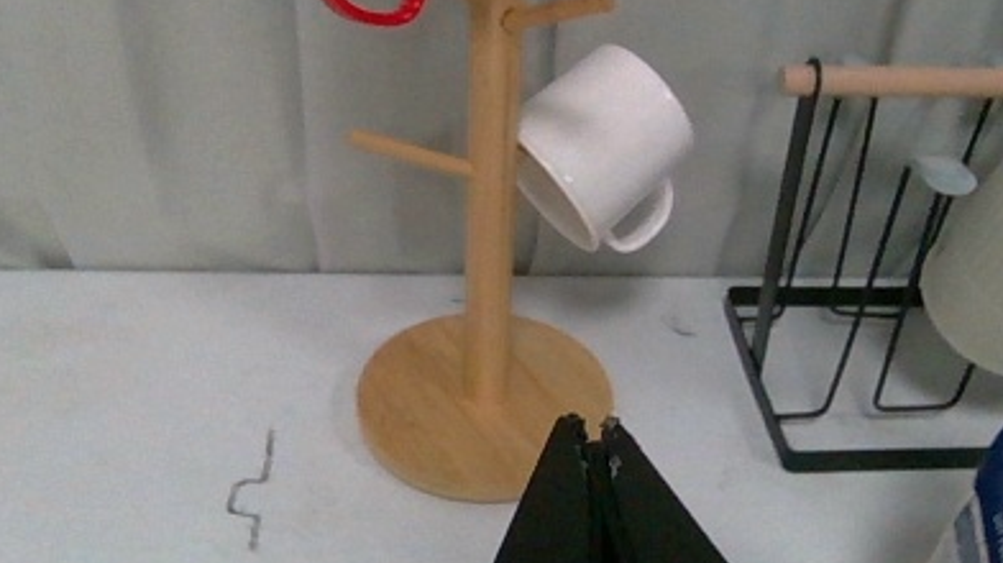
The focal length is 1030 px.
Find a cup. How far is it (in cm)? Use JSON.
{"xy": [605, 136], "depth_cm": 43.3}
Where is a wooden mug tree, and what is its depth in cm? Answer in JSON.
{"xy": [461, 397], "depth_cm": 49.8}
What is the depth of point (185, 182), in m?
0.551
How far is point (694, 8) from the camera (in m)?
0.484
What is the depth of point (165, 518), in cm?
45.1
